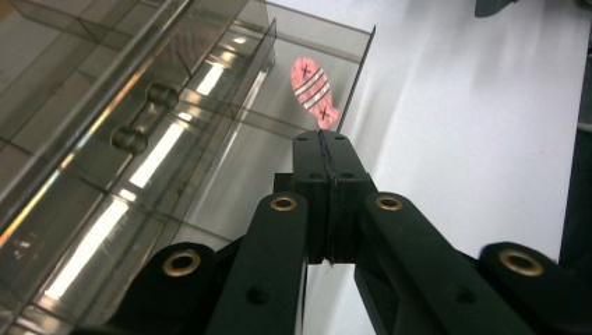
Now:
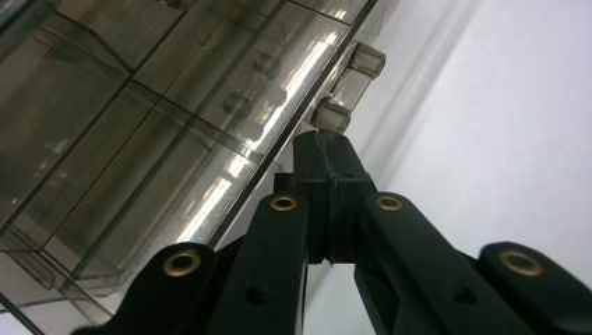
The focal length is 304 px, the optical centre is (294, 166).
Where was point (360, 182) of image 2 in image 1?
on the gripper
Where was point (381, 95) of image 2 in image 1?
hidden
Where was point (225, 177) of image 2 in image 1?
hidden
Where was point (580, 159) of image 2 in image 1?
[440, 199]
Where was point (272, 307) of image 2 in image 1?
on the gripper
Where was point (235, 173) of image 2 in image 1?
hidden
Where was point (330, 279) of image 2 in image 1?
hidden
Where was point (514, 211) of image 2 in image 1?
hidden
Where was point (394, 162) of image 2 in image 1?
hidden
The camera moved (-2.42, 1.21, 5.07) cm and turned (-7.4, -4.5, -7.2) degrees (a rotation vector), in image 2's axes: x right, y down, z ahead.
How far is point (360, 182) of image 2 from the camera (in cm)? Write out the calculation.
Match in image 1: it moves with the camera, so can't triangulate
Depth ≈ 8.3 cm
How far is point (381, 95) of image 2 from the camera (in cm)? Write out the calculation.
Match in image 1: hidden, so can't triangulate
Depth ≈ 16.0 cm
